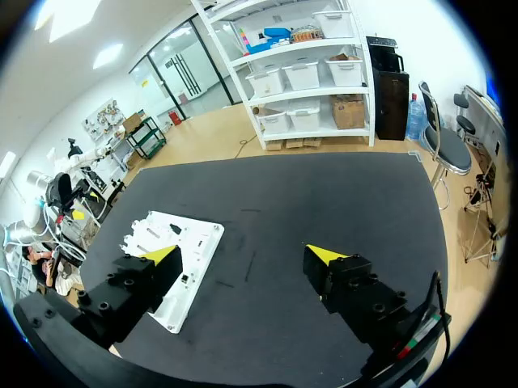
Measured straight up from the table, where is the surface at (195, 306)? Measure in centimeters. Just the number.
0.0
